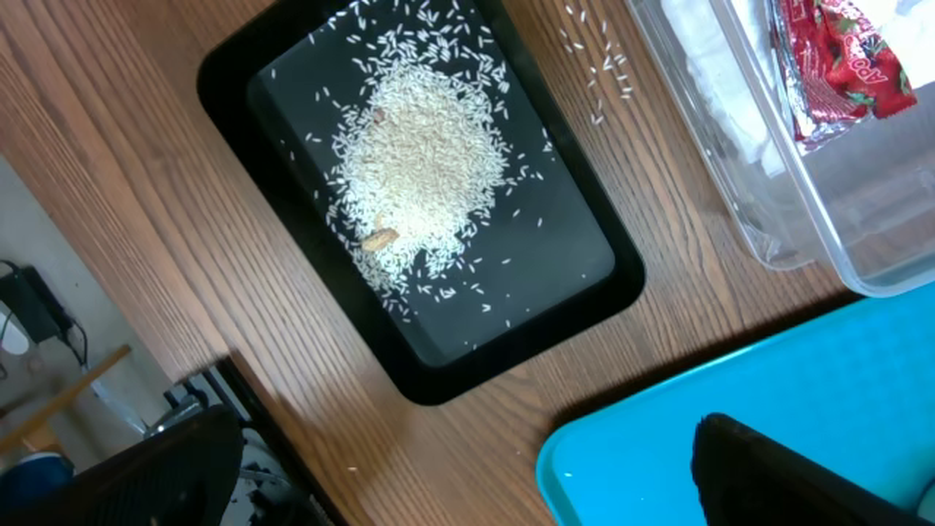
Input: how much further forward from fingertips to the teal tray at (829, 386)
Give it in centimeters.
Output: About 20.5 centimeters
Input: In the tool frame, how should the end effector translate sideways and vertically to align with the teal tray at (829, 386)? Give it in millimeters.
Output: Right: 270 millimeters, down: 164 millimeters
